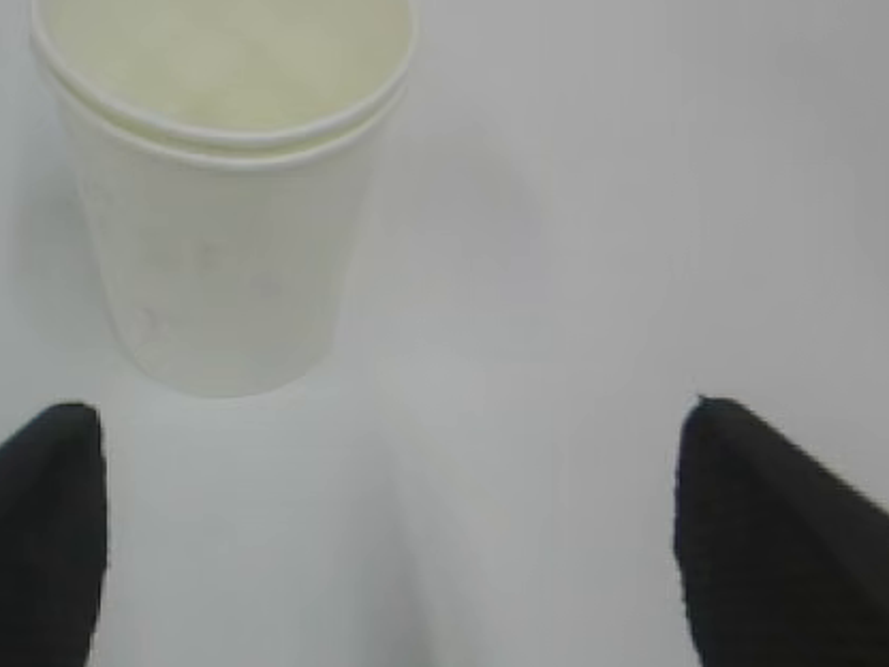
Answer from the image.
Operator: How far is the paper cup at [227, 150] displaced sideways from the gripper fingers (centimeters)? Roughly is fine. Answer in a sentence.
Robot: The lateral shift required before the jaws line up with the paper cup at [227, 150] is 3 cm left.
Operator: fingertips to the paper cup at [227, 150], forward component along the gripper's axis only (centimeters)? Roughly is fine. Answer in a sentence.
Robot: In the pointing direction, the distance still to close between the jaws and the paper cup at [227, 150] is 7 cm.
